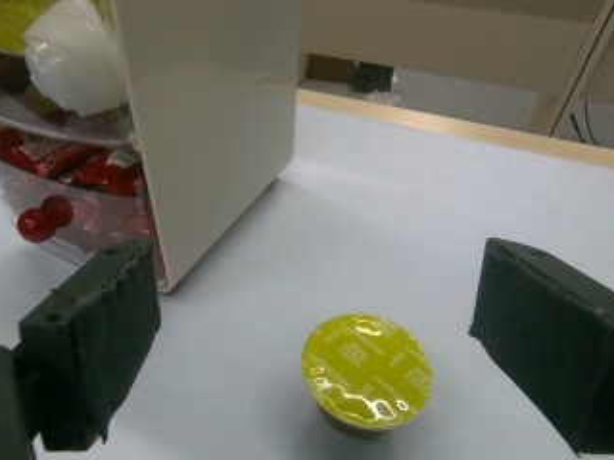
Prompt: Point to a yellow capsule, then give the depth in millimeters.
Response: (369,374), 167 mm

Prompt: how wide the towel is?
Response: I'd need a view that shows the towel, and this one doesn't.

